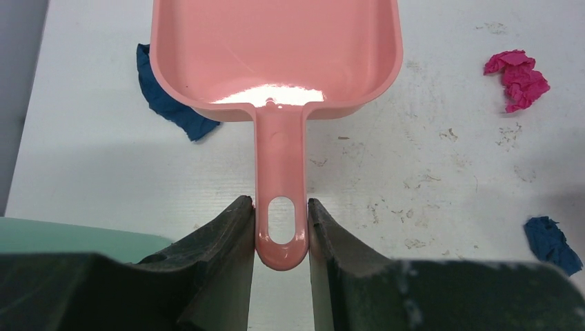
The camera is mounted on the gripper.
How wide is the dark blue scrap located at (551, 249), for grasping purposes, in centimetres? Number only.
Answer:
3.7
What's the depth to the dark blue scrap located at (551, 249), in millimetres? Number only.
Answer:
304
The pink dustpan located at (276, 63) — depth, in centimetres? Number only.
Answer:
17.0
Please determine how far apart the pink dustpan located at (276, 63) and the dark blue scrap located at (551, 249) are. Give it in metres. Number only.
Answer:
0.339
